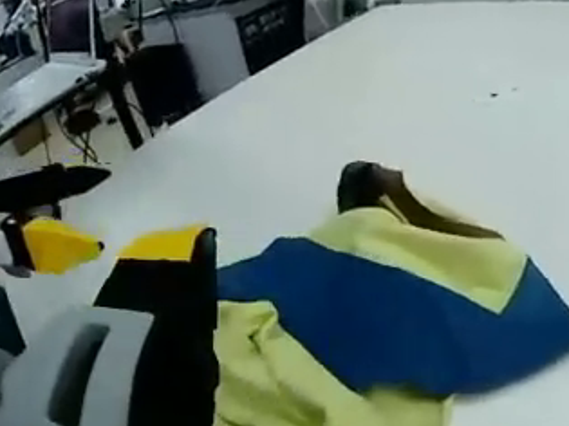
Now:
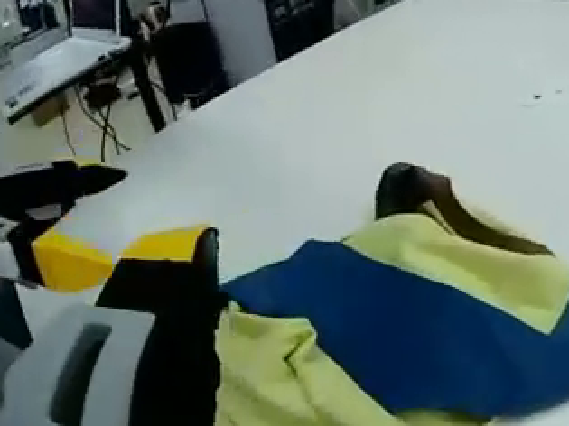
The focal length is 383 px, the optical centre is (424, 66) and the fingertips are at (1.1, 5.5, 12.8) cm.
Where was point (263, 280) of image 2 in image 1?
[235, 274]
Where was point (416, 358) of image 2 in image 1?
[371, 335]
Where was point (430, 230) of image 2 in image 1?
[385, 220]
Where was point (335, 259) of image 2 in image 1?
[300, 252]
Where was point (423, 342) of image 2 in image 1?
[377, 320]
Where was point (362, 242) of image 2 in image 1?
[322, 235]
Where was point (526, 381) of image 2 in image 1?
[477, 359]
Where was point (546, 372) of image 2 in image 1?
[498, 350]
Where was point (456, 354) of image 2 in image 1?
[408, 332]
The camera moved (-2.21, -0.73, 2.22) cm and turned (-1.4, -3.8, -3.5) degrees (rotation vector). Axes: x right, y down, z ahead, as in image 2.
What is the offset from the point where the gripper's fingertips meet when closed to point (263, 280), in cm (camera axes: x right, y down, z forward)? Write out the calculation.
Match in image 1: (235, 274)
Lens distortion: significant, but it mostly cancels in the depth
Corrected for the turn = (235, 274) rotated by (1.4, 3.8, 3.5) degrees = (256, 245)
Shift in y = 245 - 280 = -35 px
Pixels from centre = 245 - 66 = 179 px
Depth = (focal length * move down - pixels from centre * move ahead) / shift = (383 * (-0.73) - 179 * 2.22) / (-35) = (-279.59 - 397.38) / (-35) = -676.97 / (-35) = 19.3 cm
Right of the camera ~ -9.9 cm
Down from the camera ~ 13.2 cm
Offset = (right, down, depth) - fingertips = (-9.9, 13.2, 19.3) - (1.1, 5.5, 12.8) = (-11.0, 7.7, 6.5) cm
If I closed now, would that point be between the fingertips? no
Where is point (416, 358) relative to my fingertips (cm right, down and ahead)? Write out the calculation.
Match in image 1: (371, 335)
Lens distortion: too large to triangulate
Estimated depth ~ 15.2 cm
Right of the camera ~ -0.4 cm
Down from the camera ~ 14.8 cm
Offset = (right, down, depth) - fingertips = (-0.4, 14.8, 15.2) - (1.1, 5.5, 12.8) = (-1.5, 9.3, 2.4) cm
If I closed now, would that point be between the fingertips? no
